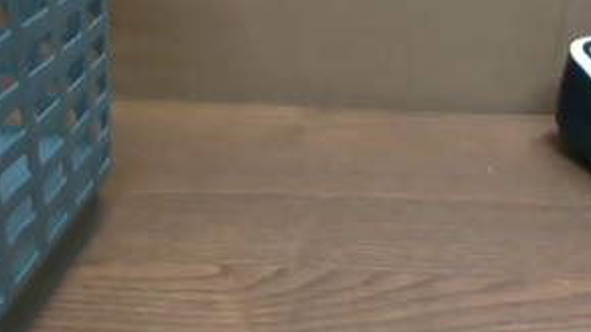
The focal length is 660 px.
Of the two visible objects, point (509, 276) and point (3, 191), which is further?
point (509, 276)

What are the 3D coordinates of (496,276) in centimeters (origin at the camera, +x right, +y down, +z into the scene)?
(12.4, 6.8, 39.2)

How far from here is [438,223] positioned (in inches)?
17.59

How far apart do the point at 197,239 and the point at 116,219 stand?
6.2cm

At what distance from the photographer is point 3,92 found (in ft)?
0.996

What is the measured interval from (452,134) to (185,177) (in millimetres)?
232

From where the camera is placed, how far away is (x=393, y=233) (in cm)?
43.5

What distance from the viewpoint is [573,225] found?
441 millimetres

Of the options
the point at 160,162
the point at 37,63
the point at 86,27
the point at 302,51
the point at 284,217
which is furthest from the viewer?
the point at 302,51

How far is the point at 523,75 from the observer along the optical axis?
0.597 metres

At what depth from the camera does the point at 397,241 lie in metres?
0.427

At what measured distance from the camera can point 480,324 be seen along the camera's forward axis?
1.159 feet

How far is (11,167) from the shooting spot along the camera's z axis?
310 millimetres

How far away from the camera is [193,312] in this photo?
36.9 centimetres

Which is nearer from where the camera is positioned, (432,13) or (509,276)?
(509,276)

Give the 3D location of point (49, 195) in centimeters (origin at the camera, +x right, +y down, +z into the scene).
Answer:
(-12.5, 1.5, 34.7)

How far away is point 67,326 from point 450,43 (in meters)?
0.405

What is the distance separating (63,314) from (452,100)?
39.9cm

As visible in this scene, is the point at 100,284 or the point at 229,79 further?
the point at 229,79

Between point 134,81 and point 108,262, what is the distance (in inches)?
11.30

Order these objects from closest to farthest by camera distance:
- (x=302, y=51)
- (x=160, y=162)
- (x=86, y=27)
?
(x=86, y=27)
(x=160, y=162)
(x=302, y=51)

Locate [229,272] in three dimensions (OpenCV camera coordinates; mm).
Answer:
(-39, 65, 401)

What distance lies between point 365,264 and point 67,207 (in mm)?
176
